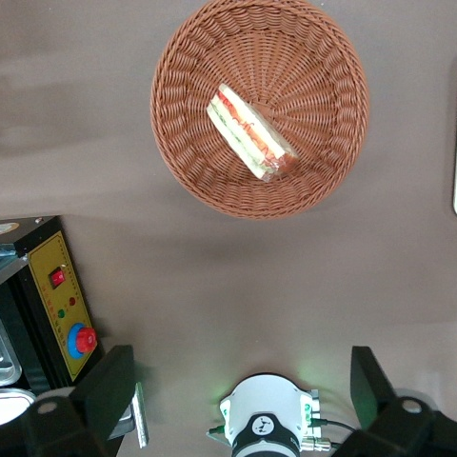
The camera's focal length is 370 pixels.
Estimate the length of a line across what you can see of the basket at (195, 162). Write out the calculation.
True span ≈ 29.1 cm
Edge pixels: (150, 109), (368, 109)
Apparent span = 368 − 150 = 218 px
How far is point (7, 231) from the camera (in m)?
0.541
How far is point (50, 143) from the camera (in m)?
0.561
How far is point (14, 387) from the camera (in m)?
0.565
